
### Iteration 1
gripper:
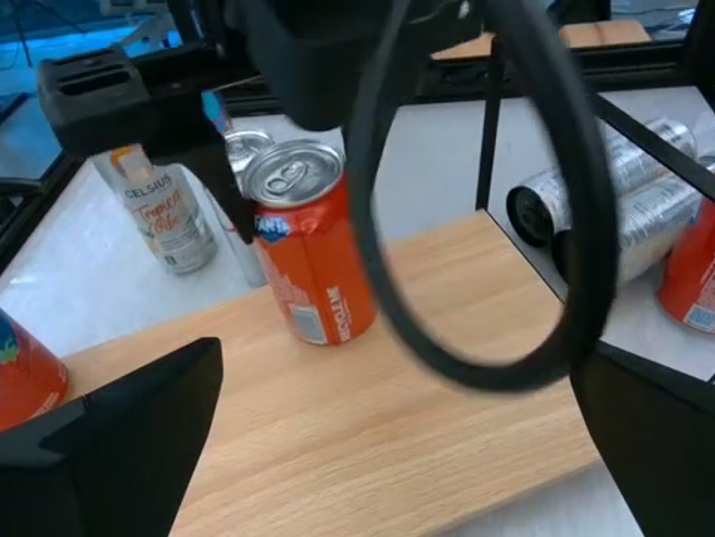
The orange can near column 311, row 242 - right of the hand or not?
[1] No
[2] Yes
1


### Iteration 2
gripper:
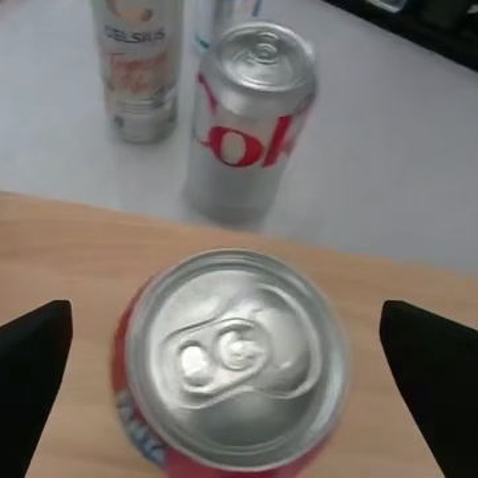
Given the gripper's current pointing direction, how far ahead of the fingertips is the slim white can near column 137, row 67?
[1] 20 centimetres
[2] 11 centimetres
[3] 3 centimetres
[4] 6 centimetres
1

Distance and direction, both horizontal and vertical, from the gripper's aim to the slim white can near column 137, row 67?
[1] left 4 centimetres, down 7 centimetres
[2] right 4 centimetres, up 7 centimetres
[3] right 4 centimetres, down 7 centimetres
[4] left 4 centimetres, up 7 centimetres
4

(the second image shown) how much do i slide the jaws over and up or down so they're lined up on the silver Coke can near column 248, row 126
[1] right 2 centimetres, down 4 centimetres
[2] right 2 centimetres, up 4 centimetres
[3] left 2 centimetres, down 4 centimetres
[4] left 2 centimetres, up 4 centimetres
2


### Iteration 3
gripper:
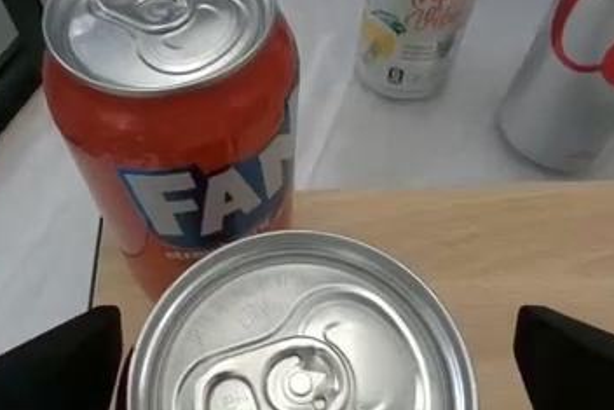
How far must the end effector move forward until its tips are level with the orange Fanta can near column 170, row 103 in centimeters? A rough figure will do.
3 centimetres

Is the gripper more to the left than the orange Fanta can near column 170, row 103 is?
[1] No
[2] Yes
1

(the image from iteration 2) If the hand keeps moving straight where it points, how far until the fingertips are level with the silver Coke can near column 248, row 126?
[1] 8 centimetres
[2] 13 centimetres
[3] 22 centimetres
2

